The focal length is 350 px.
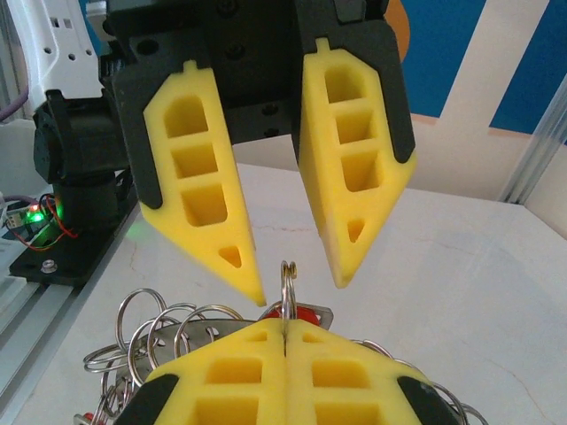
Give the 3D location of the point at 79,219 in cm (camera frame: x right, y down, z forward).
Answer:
(-21.9, 0.7, 37.4)

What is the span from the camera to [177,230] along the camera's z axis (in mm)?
89

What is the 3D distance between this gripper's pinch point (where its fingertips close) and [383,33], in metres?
0.087

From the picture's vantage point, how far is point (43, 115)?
1.023ft

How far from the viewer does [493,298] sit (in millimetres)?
429

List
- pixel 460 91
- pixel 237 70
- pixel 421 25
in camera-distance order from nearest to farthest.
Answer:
pixel 237 70 < pixel 421 25 < pixel 460 91

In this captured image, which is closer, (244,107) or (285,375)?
(285,375)

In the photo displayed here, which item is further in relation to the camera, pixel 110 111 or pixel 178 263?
pixel 178 263

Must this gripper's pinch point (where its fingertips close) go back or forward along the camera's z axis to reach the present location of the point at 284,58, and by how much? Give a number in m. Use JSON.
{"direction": "forward", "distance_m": 0.026}

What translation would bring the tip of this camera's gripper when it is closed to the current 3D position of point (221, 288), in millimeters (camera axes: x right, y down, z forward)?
(-65, 45, 269)

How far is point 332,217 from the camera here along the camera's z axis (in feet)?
0.302

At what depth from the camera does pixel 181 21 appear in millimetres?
98

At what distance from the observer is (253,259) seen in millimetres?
90

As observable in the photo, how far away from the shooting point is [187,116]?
0.097 metres

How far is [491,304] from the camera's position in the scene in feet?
1.371

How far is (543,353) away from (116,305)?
43.5cm

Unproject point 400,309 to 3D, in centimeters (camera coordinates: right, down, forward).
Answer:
(13.2, 10.7, 38.4)

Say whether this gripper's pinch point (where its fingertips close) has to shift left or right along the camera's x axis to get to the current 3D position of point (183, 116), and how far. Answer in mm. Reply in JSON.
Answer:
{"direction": "left", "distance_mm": 28}

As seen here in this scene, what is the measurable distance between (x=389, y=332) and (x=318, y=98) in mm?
316

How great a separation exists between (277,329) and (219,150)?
0.048 meters

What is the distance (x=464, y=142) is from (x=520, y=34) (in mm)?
206

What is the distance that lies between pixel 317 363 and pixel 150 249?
1.187ft

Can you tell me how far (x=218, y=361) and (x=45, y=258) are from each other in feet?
1.155

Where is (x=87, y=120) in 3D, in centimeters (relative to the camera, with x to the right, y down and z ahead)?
(-18.0, -8.5, 32.0)

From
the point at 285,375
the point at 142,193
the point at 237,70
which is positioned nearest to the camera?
the point at 285,375

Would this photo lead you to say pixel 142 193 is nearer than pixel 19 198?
Yes

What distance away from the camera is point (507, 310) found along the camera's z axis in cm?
41.3
